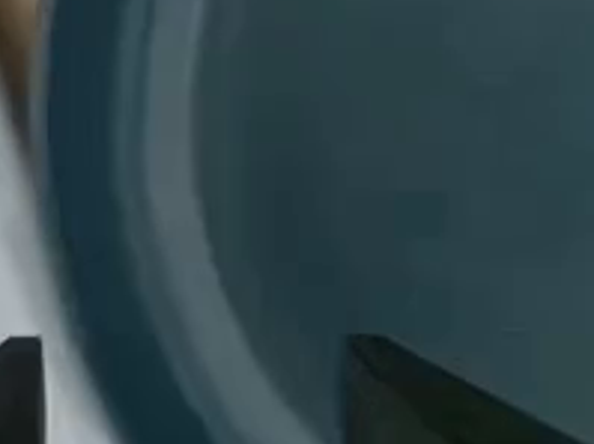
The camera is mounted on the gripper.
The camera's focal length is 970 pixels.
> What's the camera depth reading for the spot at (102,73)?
148 mm
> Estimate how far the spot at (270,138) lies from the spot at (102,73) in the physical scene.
32 mm
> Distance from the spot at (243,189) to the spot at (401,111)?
29 mm
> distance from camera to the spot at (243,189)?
165 mm
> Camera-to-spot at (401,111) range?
168 mm
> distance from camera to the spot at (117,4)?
148 mm
